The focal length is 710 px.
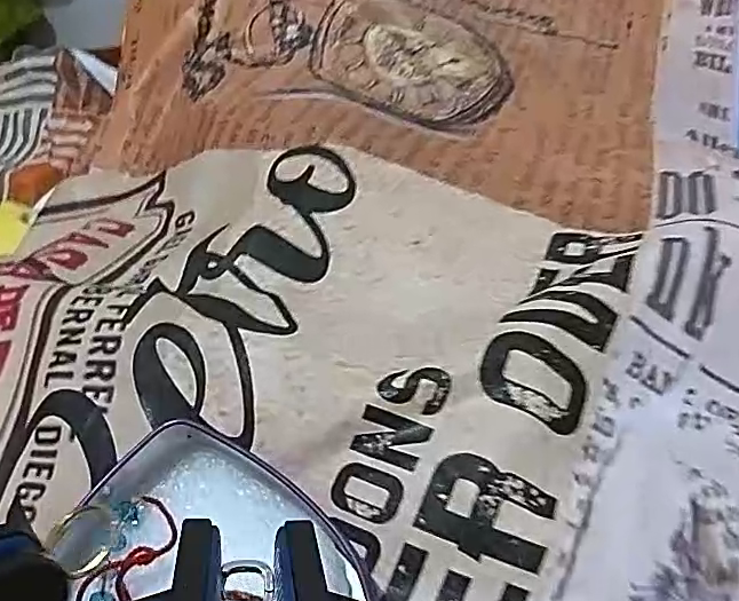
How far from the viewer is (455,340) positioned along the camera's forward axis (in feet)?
0.776

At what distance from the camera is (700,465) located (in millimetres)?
209

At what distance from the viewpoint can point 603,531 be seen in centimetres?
19.9

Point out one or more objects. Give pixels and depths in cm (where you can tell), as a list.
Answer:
- tin (189, 461): 20.6 cm
- gold ring (92, 542)
- small silver ring (248, 587)

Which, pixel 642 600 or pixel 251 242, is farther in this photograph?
pixel 251 242

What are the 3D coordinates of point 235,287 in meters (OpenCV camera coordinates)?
(-0.055, -0.005, 0.289)

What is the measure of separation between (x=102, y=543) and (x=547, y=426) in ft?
0.461

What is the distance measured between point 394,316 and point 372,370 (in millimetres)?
35

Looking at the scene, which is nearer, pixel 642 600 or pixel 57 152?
pixel 642 600

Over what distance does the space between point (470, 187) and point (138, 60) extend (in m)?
0.299

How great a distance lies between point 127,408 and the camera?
23.7cm

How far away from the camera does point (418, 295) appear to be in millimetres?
268

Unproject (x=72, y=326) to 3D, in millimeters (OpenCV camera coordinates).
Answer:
(-113, 9, 255)

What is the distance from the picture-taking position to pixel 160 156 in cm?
41.4

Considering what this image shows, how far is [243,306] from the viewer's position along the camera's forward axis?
26.8 cm

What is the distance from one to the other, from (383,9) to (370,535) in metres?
0.363

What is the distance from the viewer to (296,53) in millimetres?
432
